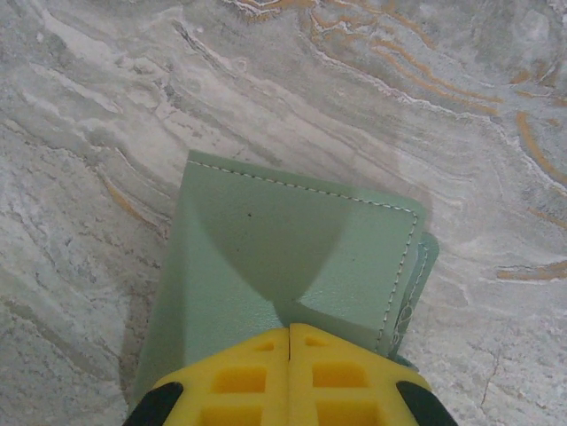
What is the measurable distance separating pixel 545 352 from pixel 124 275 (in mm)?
143

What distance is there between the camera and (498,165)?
0.11 meters

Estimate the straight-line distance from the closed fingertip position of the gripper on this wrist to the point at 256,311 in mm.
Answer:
14

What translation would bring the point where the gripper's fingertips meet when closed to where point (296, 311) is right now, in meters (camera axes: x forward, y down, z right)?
(0.006, -0.007, 0.002)

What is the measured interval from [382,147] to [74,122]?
0.333 ft

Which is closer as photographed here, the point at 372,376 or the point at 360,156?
the point at 372,376

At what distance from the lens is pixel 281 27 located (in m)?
0.11

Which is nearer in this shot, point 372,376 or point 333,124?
point 372,376

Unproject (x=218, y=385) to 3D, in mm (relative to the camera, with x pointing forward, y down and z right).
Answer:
(70, 35, -13)

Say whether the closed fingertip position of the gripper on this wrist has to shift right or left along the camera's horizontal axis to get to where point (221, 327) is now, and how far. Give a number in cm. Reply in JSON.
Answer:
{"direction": "left", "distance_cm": 2.0}

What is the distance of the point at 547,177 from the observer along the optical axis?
0.348 ft

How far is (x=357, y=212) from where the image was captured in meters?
0.10

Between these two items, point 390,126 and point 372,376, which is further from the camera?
point 390,126

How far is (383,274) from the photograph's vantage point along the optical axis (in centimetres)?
9.8

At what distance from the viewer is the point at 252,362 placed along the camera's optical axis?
0.07 metres

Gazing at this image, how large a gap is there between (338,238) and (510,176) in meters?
0.06

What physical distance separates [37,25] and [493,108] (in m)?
0.15

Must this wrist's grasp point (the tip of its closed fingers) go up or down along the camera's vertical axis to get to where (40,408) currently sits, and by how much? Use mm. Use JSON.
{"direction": "down", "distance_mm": 37}

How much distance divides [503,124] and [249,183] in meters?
0.08

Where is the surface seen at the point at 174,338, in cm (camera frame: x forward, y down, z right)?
(10.6, 3.8, -3.4)

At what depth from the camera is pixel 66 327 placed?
0.12 metres

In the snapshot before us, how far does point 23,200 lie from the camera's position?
0.12 meters

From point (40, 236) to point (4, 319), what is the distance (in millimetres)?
35

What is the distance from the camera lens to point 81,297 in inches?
4.80

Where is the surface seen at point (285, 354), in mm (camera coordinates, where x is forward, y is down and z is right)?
(75, 31, 0)
